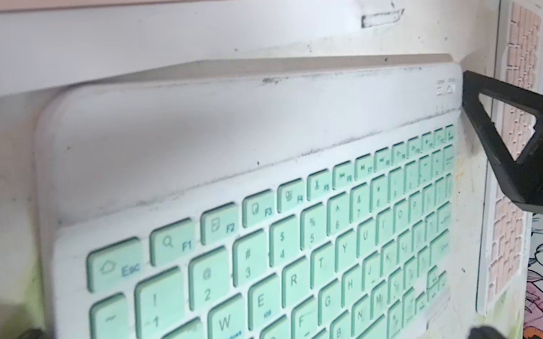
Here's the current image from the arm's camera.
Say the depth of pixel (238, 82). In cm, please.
12.7 cm.
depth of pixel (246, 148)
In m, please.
0.134 m.
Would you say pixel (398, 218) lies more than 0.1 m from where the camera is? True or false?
True.
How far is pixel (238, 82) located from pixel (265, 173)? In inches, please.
1.2 in.
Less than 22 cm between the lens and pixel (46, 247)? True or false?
True.
